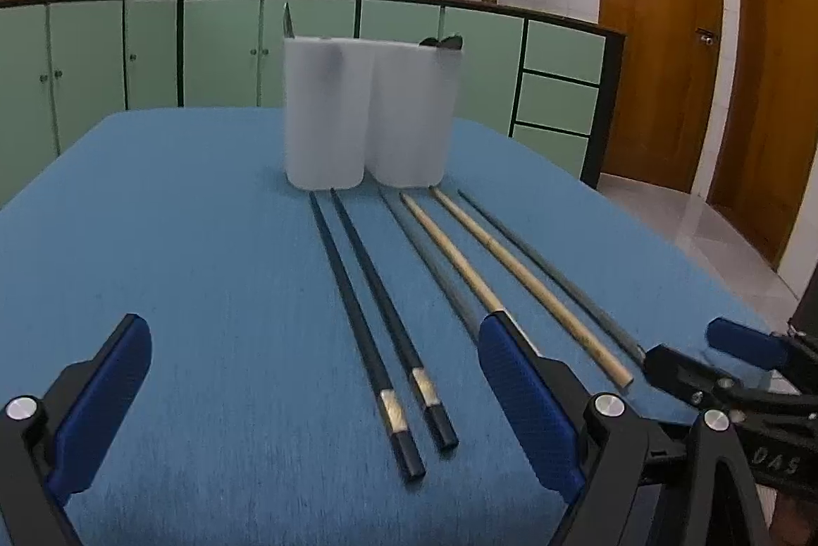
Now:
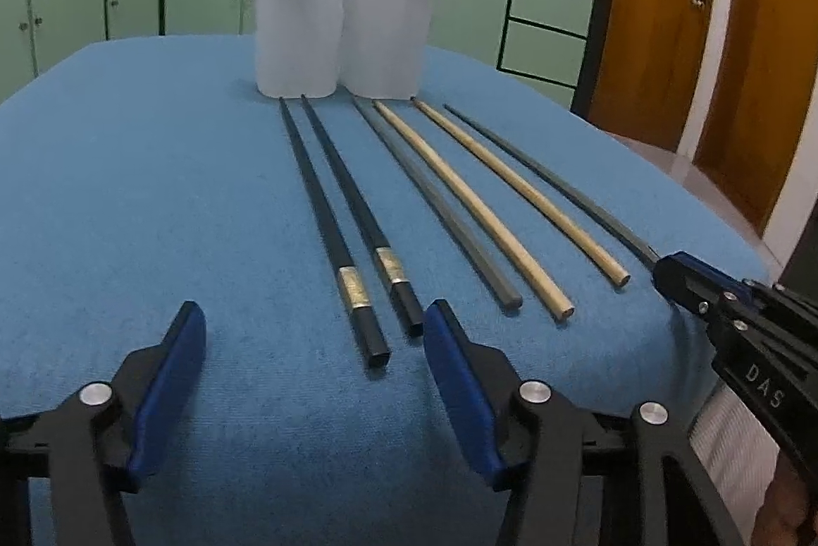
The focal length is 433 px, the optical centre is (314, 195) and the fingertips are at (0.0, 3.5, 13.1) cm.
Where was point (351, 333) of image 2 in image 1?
[392, 452]
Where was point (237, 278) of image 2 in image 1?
[287, 399]
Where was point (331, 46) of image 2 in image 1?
[359, 138]
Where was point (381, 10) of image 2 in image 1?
[407, 101]
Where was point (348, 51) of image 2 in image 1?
[375, 141]
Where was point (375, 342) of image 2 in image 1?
[412, 462]
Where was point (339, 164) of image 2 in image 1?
[372, 272]
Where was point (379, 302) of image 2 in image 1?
[414, 421]
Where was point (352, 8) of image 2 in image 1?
[379, 99]
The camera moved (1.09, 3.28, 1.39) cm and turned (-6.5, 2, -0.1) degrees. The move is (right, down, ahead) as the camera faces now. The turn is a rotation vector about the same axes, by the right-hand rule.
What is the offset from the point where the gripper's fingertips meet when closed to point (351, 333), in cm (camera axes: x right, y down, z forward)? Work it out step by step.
Same point in image 1: (392, 452)
Lens distortion: too large to triangulate
Estimated depth ≈ 13.4 cm
Right of the camera = (x - centre x) * depth / focal length = (351 - 314) * 13.4 / 433 = 1.1 cm
Down from the camera = (y - centre y) * depth / focal length = (333 - 195) * 13.4 / 433 = 4.3 cm
Offset = (right, down, depth) - fingertips = (1.1, 4.3, 13.4) - (0.0, 3.5, 13.1) = (1.1, 0.8, 0.3) cm
Between the fingers? maybe
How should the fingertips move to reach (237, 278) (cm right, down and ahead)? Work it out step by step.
Same point in image 1: (287, 399)
Lens distortion: too large to triangulate
Estimated depth ≈ 15.2 cm
Right of the camera = (x - centre x) * depth / focal length = (237 - 314) * 15.2 / 433 = -2.7 cm
Down from the camera = (y - centre y) * depth / focal length = (278 - 195) * 15.2 / 433 = 2.9 cm
Offset = (right, down, depth) - fingertips = (-2.7, 2.9, 15.2) - (0.0, 3.5, 13.1) = (-2.7, -0.6, 2.1) cm
Between the fingers? no
